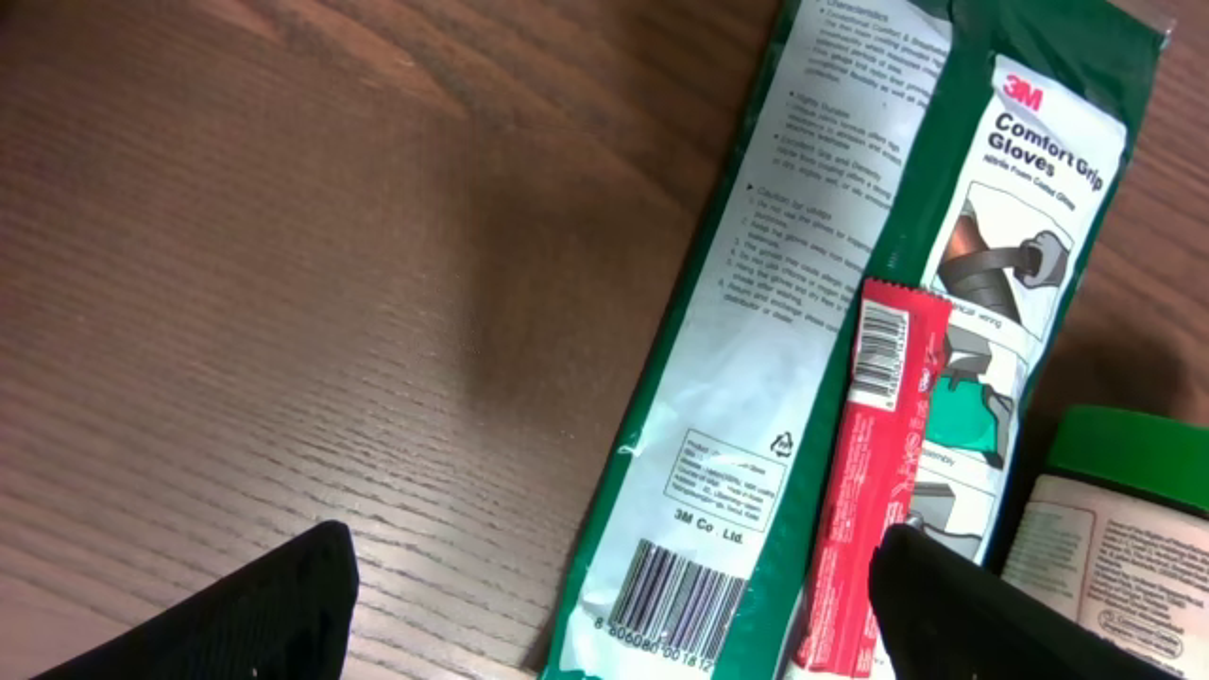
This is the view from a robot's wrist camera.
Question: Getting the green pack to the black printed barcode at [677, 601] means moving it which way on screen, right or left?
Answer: left

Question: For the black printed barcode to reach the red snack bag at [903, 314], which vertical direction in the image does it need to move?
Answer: up

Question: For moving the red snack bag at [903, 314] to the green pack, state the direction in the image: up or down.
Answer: up

